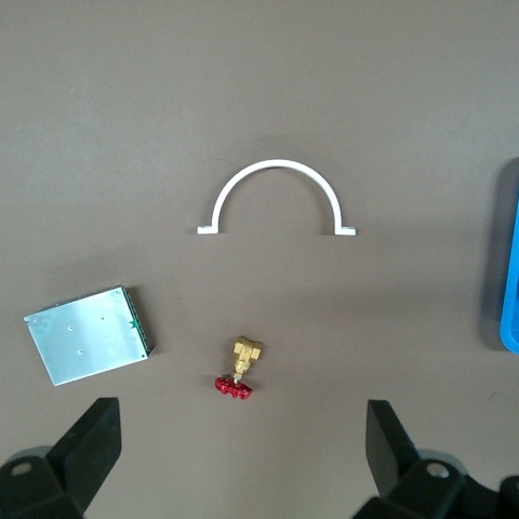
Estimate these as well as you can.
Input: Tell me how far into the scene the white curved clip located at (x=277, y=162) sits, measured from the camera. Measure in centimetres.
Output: From the viewpoint of this photo, the white curved clip located at (x=277, y=162) is 50.9 cm away.
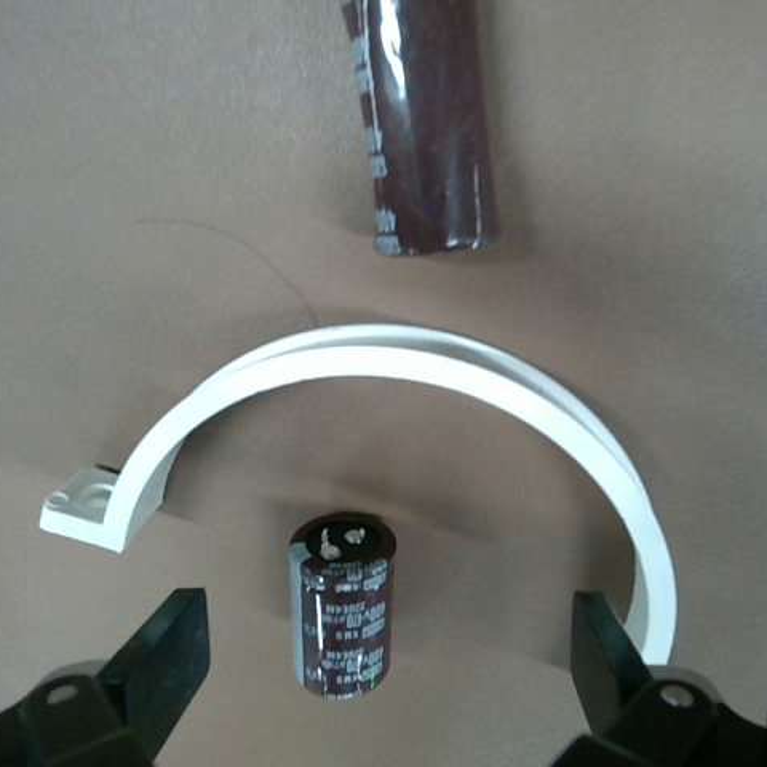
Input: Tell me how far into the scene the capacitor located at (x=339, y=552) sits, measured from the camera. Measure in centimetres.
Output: From the viewpoint of this photo, the capacitor located at (x=339, y=552) is 17.2 cm away.
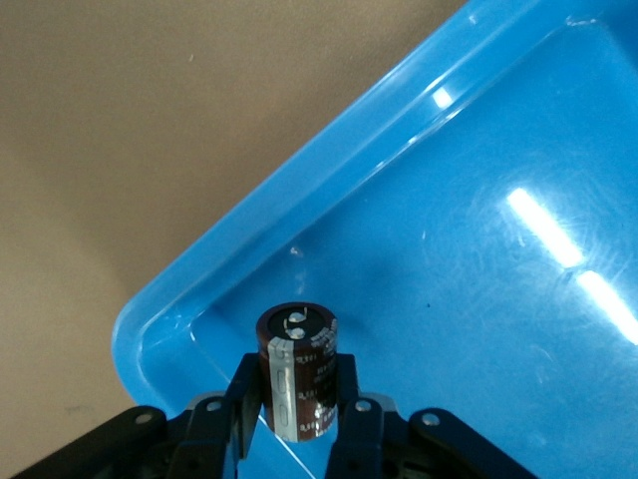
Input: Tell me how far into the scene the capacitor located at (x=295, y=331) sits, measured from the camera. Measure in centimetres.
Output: From the viewpoint of this photo, the capacitor located at (x=295, y=331) is 13.5 cm away.
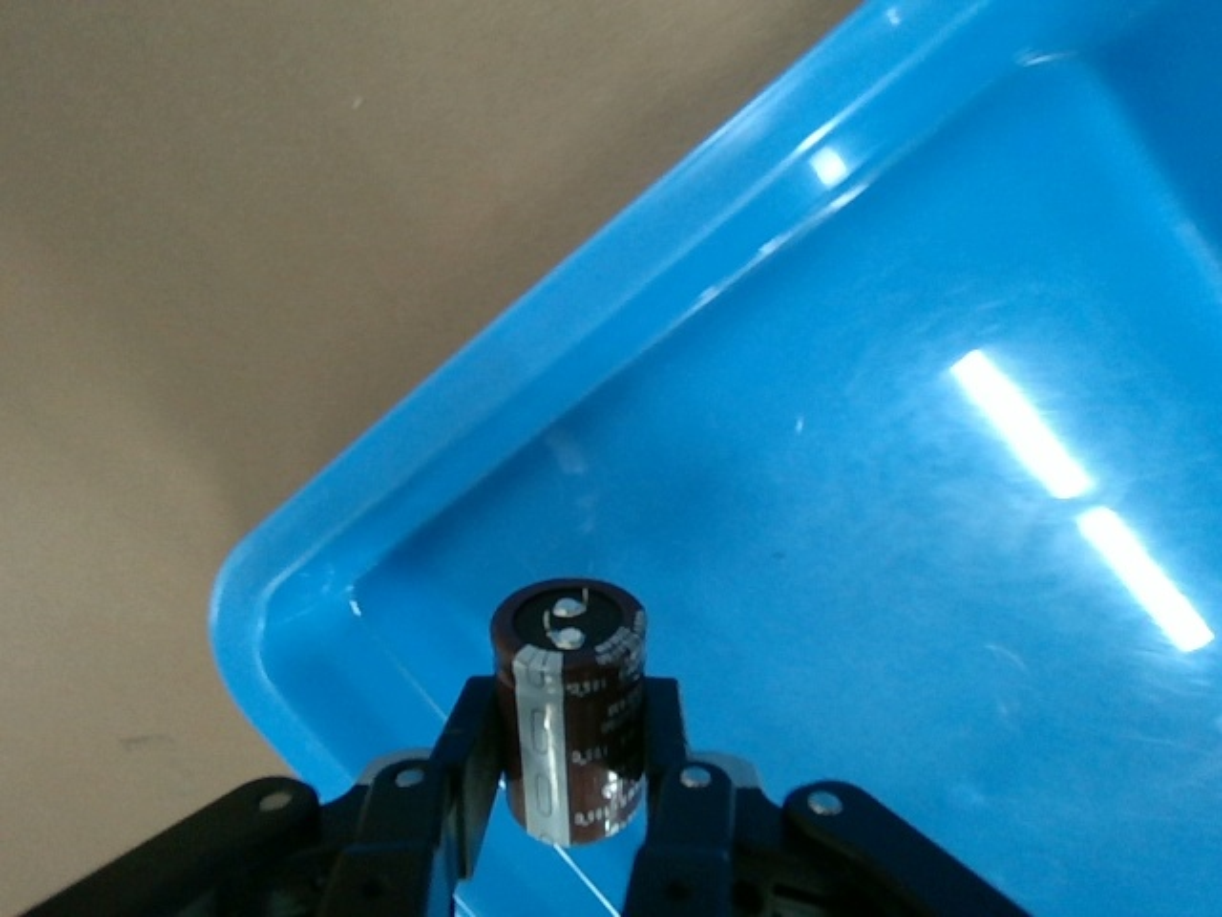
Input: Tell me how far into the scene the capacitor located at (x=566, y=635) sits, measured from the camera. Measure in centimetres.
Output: From the viewpoint of this photo, the capacitor located at (x=566, y=635) is 13.5 cm away.
